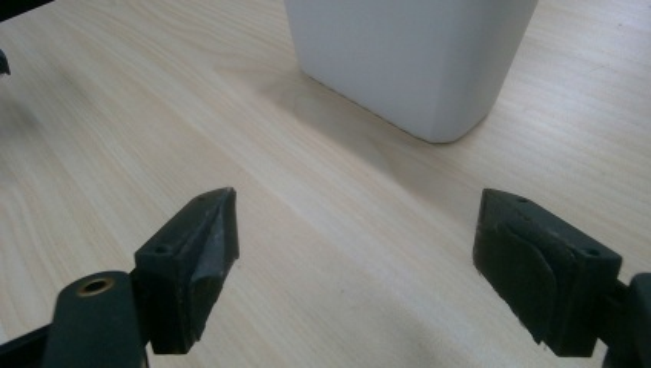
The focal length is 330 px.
The distance between the camera and the spot at [481, 187] comes out to 19 cm.
The z-distance from the camera to the spot at [306, 114] is 23 cm.
Of the spot at [317, 164] and the spot at [502, 327], the more distant from the viewpoint is the spot at [317, 164].
The camera is separated from the spot at [33, 252] by 19 cm.
Of the spot at [188, 336] and the spot at [49, 83], the lower depth value goes to the spot at [188, 336].
Between the spot at [306, 114] and the spot at [502, 327], the distance is 17 cm.
